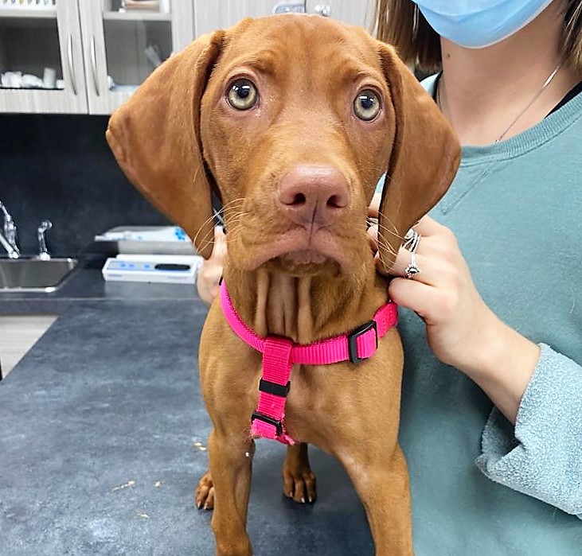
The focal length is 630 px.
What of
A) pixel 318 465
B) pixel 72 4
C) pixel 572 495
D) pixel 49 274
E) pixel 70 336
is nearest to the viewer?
pixel 572 495

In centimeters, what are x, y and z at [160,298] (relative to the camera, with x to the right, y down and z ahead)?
(-46, 7, 220)

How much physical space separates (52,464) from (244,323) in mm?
521

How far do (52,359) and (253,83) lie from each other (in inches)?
44.1

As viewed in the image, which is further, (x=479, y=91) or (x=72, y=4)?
(x=72, y=4)

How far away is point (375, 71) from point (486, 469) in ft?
1.73

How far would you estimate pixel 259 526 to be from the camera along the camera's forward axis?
3.34ft

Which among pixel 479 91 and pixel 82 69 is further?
pixel 82 69

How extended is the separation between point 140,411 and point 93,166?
175 centimetres

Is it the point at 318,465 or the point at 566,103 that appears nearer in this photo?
the point at 566,103

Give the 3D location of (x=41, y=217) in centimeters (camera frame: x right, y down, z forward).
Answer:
(-113, -27, 282)

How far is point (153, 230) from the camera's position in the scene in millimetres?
2770

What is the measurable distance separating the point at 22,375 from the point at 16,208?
157 cm

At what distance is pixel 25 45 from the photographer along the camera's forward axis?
232cm

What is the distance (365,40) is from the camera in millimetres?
780

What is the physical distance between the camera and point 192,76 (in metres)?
0.75

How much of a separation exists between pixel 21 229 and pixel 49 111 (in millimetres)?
759

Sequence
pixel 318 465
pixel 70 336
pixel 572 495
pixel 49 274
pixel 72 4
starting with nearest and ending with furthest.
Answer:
pixel 572 495 < pixel 318 465 < pixel 70 336 < pixel 72 4 < pixel 49 274

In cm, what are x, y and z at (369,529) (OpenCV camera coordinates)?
(13, 40, 100)

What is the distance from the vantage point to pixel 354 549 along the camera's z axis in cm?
95

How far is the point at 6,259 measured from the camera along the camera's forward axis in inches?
108

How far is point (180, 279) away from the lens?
94.4 inches

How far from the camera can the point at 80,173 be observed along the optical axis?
2791mm
